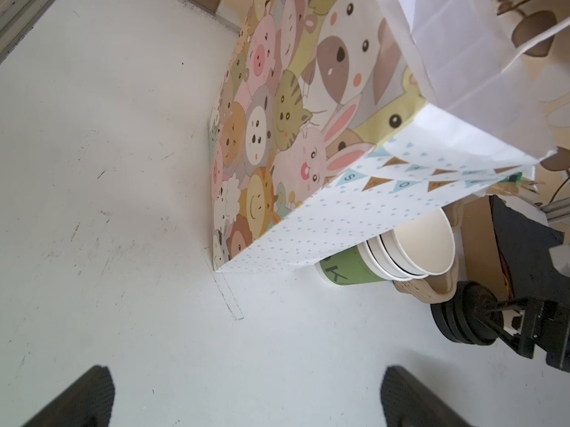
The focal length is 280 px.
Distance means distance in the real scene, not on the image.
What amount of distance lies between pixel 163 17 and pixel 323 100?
411 mm

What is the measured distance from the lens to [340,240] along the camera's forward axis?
0.866ft

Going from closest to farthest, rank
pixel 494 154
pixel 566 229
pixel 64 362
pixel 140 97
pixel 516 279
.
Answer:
1. pixel 494 154
2. pixel 64 362
3. pixel 140 97
4. pixel 516 279
5. pixel 566 229

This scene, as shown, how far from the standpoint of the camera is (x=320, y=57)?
6.28 inches

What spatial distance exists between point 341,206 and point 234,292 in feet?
0.621

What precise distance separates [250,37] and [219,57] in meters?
0.214

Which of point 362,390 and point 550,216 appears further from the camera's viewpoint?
point 550,216

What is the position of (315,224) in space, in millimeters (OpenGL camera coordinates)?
(21, -8, -213)

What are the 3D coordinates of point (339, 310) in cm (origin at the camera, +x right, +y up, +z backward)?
(7.2, -12.5, -38.7)

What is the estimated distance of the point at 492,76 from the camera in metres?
0.211

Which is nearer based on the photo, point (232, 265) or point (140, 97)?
point (232, 265)

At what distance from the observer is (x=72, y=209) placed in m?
0.267

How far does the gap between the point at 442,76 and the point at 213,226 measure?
0.252m

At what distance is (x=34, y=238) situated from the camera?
0.792 ft

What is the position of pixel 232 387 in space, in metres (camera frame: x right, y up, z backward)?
(-0.057, -0.175, -0.284)

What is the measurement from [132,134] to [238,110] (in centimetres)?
15.4

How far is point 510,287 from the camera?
1.594 ft

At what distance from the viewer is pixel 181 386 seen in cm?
26.1

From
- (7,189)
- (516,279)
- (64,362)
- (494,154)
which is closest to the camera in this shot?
(494,154)

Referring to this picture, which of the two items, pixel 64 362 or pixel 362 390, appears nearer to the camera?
pixel 64 362

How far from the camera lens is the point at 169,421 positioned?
0.246 meters

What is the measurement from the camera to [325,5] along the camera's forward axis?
0.155m

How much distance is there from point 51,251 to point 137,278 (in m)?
0.086
